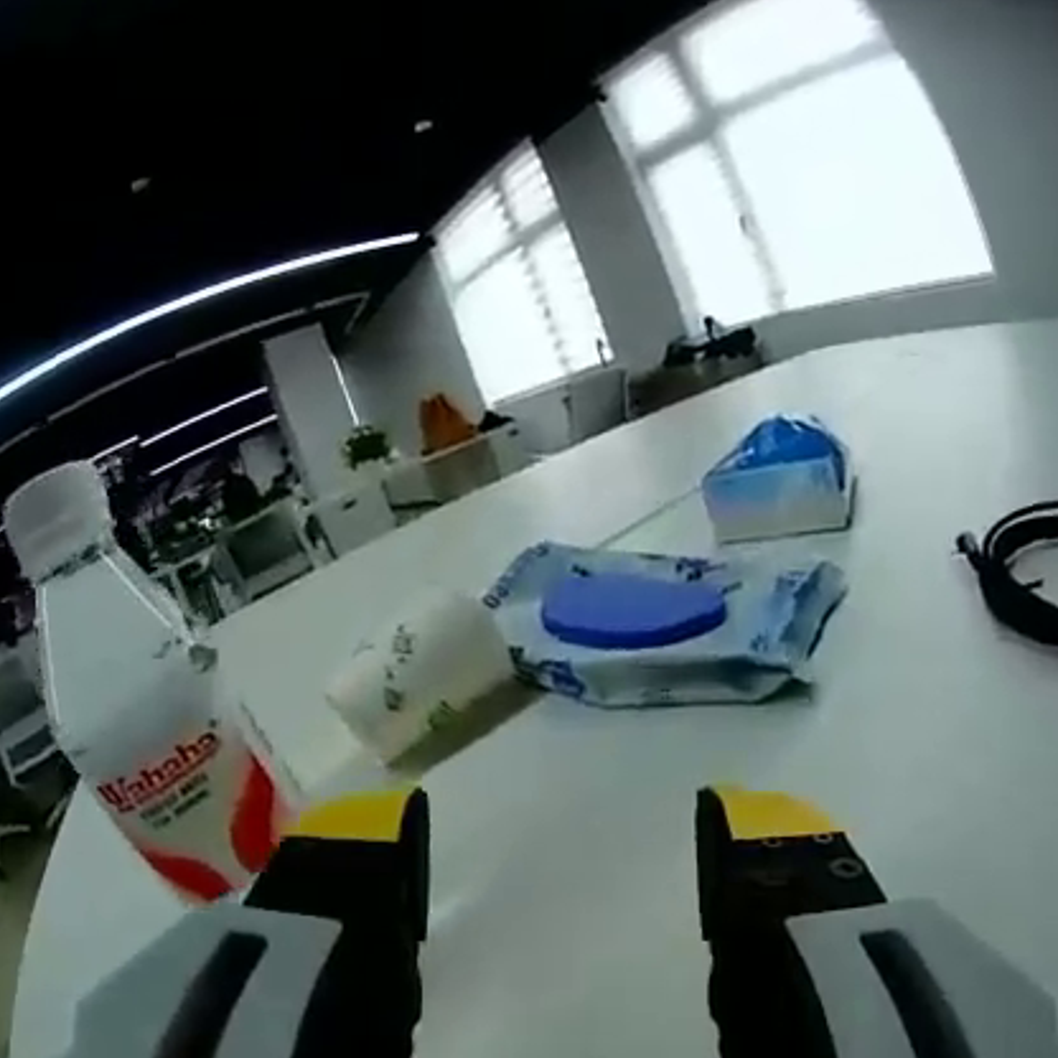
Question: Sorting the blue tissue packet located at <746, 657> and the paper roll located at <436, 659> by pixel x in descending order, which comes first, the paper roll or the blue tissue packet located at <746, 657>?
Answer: The blue tissue packet.

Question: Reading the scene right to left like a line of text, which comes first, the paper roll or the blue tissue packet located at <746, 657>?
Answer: The blue tissue packet.

